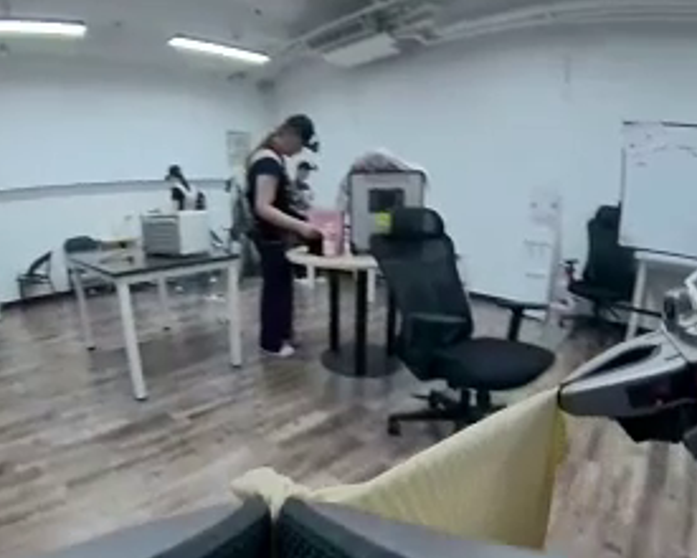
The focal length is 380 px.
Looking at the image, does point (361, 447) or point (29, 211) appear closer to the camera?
point (361, 447)

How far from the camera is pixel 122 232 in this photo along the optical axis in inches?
172.80

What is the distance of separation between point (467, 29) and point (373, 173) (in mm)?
2475

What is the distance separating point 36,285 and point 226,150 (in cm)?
323.6

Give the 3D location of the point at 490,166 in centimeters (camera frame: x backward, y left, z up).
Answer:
(-388.0, -145.2, 114.5)

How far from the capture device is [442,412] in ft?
5.51

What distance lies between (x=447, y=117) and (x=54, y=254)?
479.5 cm

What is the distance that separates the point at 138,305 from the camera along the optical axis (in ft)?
12.10

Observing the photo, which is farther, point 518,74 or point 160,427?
point 518,74

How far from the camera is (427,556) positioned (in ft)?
0.23

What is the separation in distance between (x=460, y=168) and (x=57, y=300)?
16.198ft

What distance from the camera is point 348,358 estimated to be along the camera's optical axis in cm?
254.9

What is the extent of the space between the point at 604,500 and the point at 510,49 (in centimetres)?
392.0

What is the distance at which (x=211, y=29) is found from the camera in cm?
405.3

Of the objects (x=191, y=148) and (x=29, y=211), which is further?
(x=191, y=148)

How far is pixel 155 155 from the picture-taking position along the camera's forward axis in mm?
4567

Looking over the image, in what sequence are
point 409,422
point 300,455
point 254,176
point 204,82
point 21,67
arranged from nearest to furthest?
point 300,455
point 409,422
point 254,176
point 21,67
point 204,82

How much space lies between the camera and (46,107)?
3428 millimetres

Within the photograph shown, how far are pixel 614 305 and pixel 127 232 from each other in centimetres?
530.1

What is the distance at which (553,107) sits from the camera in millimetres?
3441

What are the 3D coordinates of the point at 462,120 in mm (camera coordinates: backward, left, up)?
(-3997, -1231, 1667)

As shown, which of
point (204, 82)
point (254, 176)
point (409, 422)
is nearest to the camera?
point (409, 422)

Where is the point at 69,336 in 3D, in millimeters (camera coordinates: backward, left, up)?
(-2690, 2367, -453)
